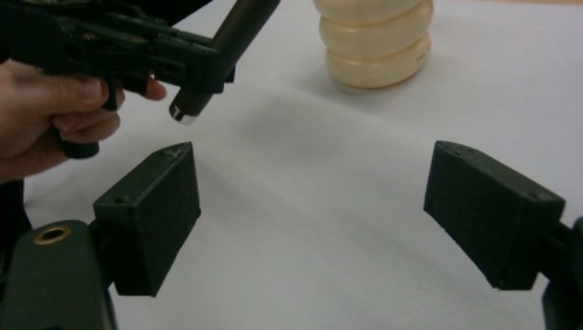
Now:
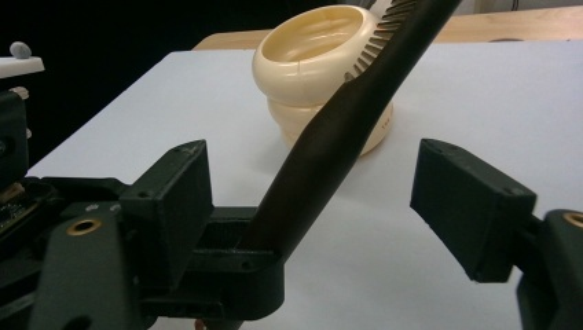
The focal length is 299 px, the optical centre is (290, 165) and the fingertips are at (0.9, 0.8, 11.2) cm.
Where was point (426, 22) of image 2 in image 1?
out of view
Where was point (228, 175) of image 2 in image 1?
[272, 91]
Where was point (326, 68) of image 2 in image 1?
out of view
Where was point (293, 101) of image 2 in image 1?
[341, 17]
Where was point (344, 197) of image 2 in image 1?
[369, 114]
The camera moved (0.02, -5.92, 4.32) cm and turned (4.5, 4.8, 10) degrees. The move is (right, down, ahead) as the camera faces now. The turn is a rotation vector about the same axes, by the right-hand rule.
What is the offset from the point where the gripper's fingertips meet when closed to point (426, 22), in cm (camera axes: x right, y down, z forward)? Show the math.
In image 1: out of view, so can't triangulate
Estimated depth ≈ 9.1 cm
Right of the camera = (x - centre x) · depth / focal length = (426 - 290) · 9.1 / 299 = 4.1 cm
Down from the camera = (y - centre y) · depth / focal length = (22 - 165) · 9.1 / 299 = -4.4 cm
Offset = (right, down, depth) - fingertips = (4.1, -4.4, 9.1) - (0.9, 0.8, 11.2) = (3.2, -5.2, -2.1) cm
Between the fingers? no
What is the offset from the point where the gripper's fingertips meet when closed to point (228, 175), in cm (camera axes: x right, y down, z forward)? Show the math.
In image 1: (272, 91)
Lens distortion: small
With the camera's turn undone = (272, 91) rotated by (-4.5, -4.8, -10) degrees = (237, 121)
Parallax in y = 121 - 175 = -54 px
Pixels from centre = 121 - 165 = -44 px
Depth = (focal length · move down - pixels from centre · move ahead) / parallax = (299 · (-5.92) - (-44) · 4.32) / (-54) = (-1770.08 - (-190.08)) / (-54) = -1580 / (-54) = 29.3 cm
Right of the camera = (x - centre x) · depth / focal length = (228 - 290) · 29.3 / 299 = -6.1 cm
Down from the camera = (y - centre y) · depth / focal length = (175 - 165) · 29.3 / 299 = 1.0 cm
Offset = (right, down, depth) - fingertips = (-6.1, 1.0, 29.3) - (0.9, 0.8, 11.2) = (-7.0, 0.2, 18.1) cm
Between the fingers? no
